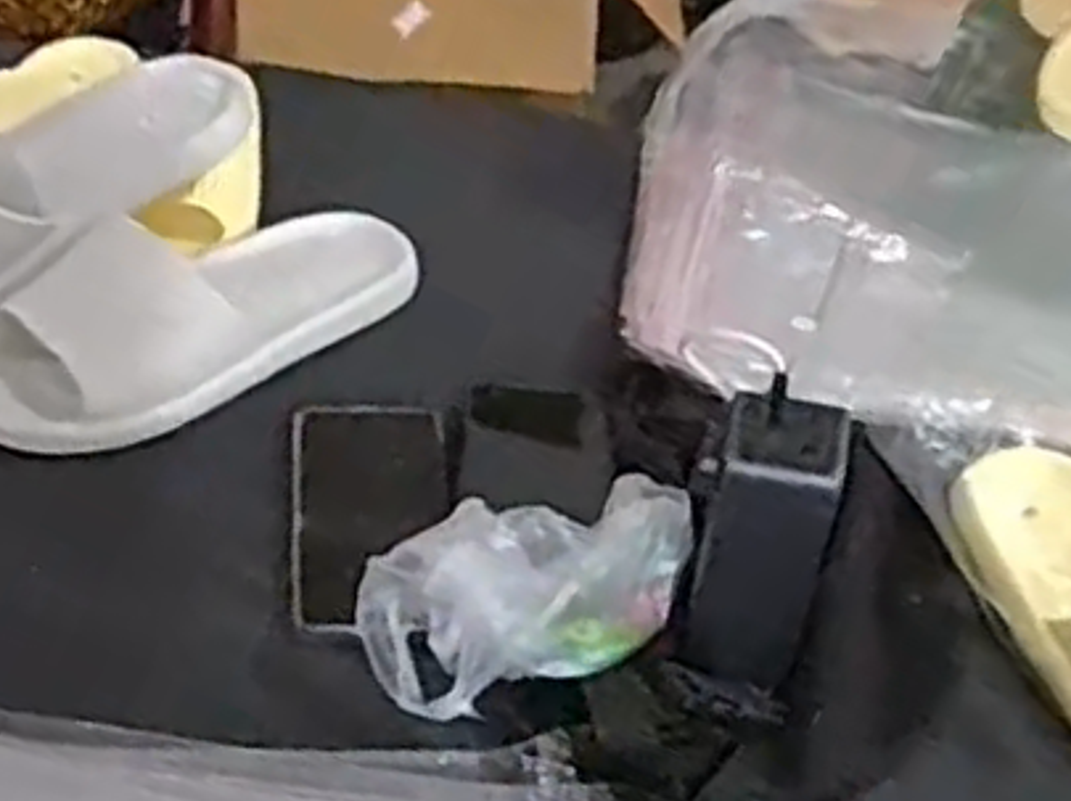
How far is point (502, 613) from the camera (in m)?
0.604
